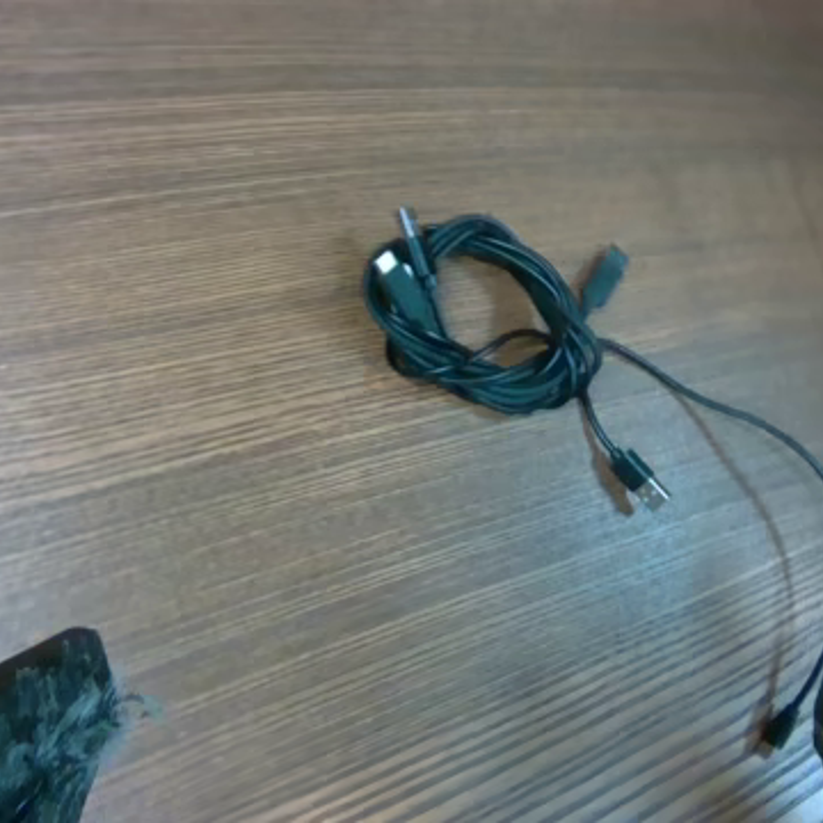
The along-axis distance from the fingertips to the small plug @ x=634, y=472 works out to 8.6 inches.
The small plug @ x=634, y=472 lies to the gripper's right.
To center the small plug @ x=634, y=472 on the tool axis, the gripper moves 2.9 inches right and 3.9 inches down.
